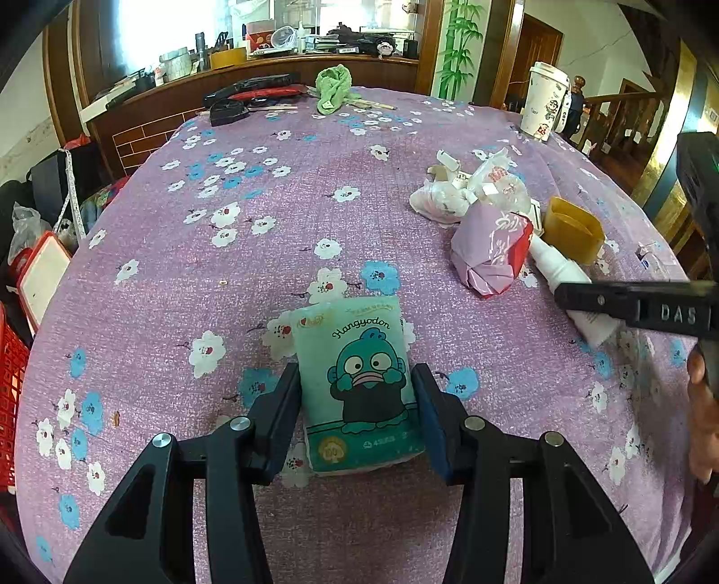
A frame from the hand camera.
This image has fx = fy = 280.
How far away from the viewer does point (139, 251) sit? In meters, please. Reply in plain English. In this image, the depth of point (139, 251) is roughly 0.170 m.
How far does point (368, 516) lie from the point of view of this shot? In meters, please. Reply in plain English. From the lens, point (368, 516) is about 0.090 m away.
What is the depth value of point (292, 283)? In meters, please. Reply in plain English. Point (292, 283) appears at a camera distance of 0.161 m.
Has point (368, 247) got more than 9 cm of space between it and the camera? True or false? True.
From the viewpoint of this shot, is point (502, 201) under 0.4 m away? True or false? True.
